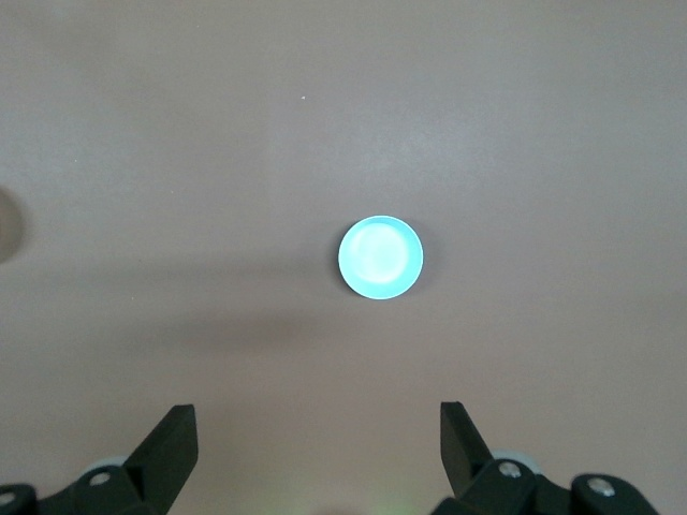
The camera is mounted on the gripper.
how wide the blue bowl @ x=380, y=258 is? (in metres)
About 0.125 m
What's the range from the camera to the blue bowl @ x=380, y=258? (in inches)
About 24.5 in
